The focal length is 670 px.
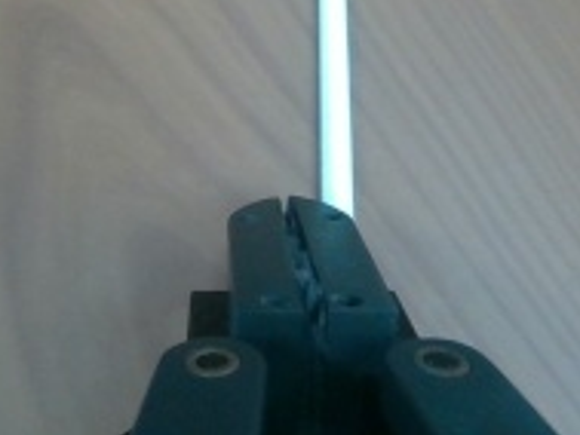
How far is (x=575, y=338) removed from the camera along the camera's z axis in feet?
0.371

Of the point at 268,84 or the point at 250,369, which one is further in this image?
the point at 268,84

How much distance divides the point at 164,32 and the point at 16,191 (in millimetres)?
40

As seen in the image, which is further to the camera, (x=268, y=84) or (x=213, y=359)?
(x=268, y=84)

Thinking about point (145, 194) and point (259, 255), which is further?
point (145, 194)

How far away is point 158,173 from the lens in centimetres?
11.7

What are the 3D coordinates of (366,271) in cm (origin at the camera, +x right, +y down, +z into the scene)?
(0.9, 0.6, 8.1)

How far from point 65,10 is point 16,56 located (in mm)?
13

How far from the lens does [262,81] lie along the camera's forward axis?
12.0 centimetres

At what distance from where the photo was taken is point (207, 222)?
0.380ft

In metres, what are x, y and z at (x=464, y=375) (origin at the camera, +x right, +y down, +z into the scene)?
(0.017, 0.016, 0.068)

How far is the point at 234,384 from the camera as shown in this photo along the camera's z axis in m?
0.065

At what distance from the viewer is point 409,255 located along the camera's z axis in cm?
11.5

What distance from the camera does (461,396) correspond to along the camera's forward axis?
0.065 meters

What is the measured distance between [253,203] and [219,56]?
0.028 meters

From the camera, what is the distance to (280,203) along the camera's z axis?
116 millimetres

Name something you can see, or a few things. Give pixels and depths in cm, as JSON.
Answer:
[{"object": "chopstick", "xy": [332, 35], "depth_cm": 12.2}]
